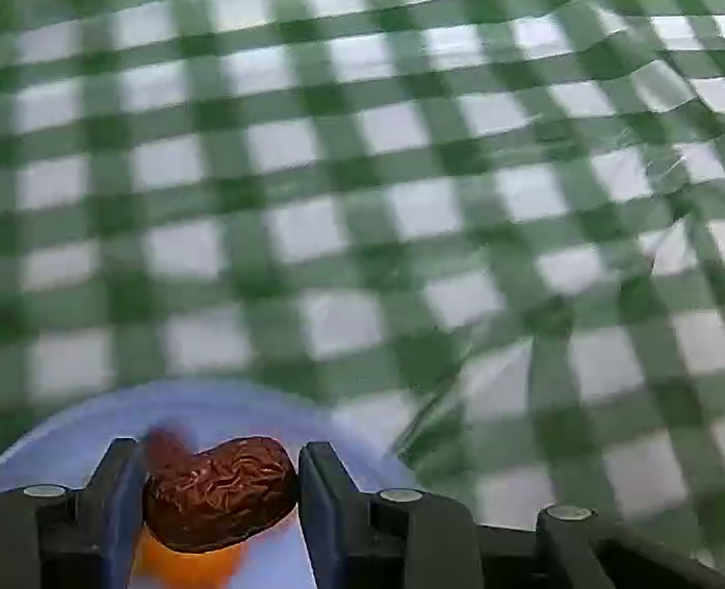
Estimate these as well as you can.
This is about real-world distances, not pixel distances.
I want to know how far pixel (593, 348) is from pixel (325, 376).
about 0.128 metres
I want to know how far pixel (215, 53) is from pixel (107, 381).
about 0.222 metres
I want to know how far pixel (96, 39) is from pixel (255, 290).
about 0.209 metres
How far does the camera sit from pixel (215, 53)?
about 0.442 metres
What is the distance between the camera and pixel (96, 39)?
about 0.438 metres
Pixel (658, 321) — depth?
about 0.369 metres
